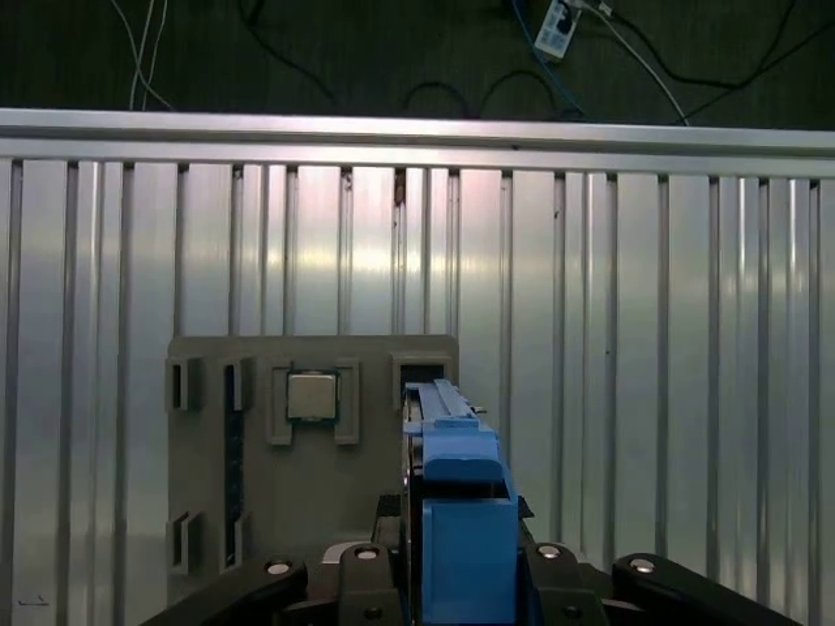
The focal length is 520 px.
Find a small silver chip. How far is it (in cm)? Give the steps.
Pixel: (311, 395)
Edges: (287, 396), (335, 396)
Size in the image = 335 − 287 = 48 px
True size ≈ 3.3 cm
Depth = focal length × true size / size in the image = 520 × 3.3 / 48 = 35.8 cm
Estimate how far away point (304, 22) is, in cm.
121.2
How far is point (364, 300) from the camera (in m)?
0.382
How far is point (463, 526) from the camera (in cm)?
11.1
